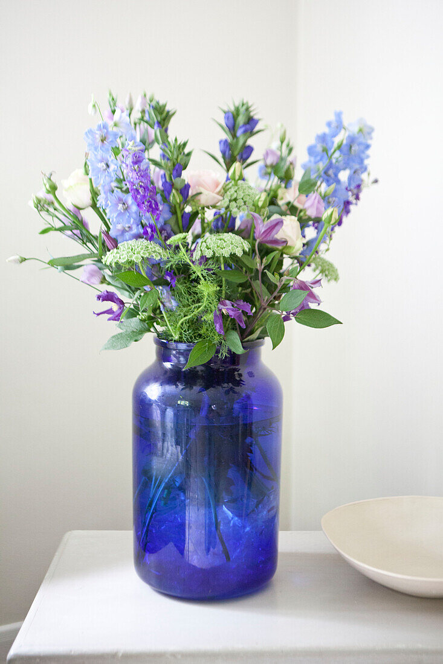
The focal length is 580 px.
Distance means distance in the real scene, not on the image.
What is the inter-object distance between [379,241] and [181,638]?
869 millimetres

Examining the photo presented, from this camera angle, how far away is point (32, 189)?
51.2 inches

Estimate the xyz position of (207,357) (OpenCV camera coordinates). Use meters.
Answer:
(-0.02, 0.03, 0.68)

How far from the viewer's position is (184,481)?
29.5 inches

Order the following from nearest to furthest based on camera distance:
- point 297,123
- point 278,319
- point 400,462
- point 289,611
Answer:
1. point 278,319
2. point 289,611
3. point 400,462
4. point 297,123

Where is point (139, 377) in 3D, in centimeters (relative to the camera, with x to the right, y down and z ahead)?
(-12, 6, 81)

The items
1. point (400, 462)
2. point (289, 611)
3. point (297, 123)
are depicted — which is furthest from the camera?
point (297, 123)

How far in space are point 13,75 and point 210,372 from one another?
3.00ft

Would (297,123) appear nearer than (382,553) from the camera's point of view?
No

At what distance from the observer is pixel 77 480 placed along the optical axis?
1.41 meters

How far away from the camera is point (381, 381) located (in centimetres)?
124

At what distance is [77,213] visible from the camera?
736mm

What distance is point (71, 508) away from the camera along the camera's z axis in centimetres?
141

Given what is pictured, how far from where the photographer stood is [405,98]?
1121 mm

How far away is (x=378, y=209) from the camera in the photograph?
1.24 meters

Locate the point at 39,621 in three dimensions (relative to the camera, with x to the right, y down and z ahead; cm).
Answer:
(-24, 38, 76)

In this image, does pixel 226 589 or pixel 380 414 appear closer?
pixel 226 589

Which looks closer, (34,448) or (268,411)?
(268,411)

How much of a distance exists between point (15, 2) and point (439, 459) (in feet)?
4.23

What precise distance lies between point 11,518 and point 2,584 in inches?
6.1

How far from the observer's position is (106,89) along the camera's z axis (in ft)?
4.40

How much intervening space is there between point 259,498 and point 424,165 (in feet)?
2.30

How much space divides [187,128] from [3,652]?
1.32m
